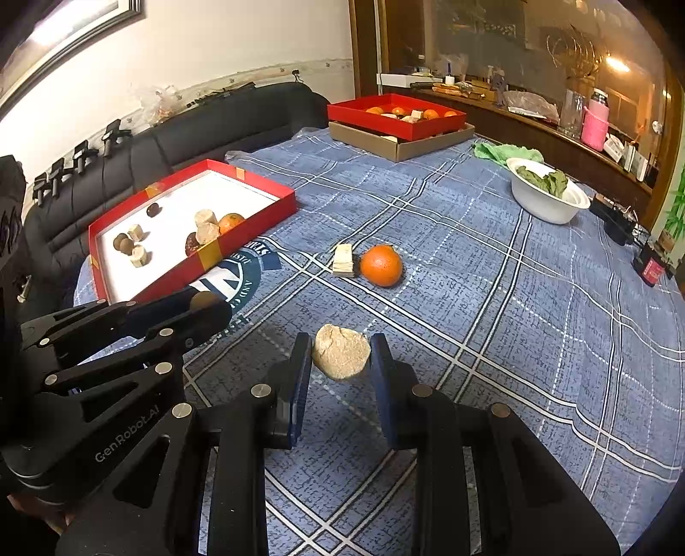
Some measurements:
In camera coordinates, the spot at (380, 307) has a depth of 211 mm.
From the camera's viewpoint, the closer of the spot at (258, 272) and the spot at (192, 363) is the spot at (192, 363).
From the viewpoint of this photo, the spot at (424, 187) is 349 mm away.
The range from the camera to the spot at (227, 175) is 400 mm.
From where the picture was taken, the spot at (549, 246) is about 249 mm away.
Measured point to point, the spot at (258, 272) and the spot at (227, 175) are 257 mm apart.
